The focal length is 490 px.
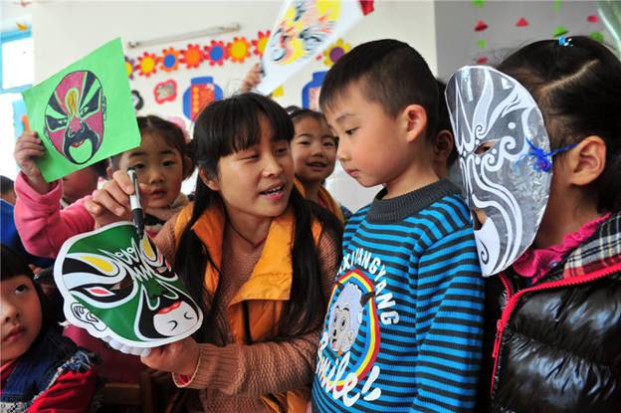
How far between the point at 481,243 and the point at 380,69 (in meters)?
0.34

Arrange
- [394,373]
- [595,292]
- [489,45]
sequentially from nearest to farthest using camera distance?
1. [595,292]
2. [394,373]
3. [489,45]

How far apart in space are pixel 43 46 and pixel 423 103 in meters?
3.93

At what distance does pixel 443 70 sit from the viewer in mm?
2959

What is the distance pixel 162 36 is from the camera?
143 inches

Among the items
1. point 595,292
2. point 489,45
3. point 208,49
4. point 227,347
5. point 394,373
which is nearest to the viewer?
point 595,292

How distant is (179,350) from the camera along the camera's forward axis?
32.6 inches

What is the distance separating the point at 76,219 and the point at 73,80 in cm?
46

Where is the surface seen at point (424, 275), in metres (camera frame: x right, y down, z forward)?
(0.17, 0.10, 0.74)

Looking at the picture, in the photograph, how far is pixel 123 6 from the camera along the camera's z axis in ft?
12.2

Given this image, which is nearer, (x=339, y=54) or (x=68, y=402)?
(x=68, y=402)

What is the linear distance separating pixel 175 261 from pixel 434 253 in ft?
1.86

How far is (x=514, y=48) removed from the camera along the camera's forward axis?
80 cm

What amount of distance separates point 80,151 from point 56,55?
11.4ft

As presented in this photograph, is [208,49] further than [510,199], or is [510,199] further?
[208,49]

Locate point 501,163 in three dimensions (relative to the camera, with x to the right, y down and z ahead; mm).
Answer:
(265, -60, 682)

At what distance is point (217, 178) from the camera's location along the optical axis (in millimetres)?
1113

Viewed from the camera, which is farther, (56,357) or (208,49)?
(208,49)

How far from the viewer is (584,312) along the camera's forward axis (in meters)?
0.62

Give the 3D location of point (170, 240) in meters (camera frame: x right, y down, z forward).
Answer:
(-0.31, 0.07, 1.08)

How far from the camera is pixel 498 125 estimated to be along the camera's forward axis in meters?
0.69

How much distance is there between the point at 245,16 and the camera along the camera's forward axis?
11.3 feet

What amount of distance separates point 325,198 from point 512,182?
102 cm
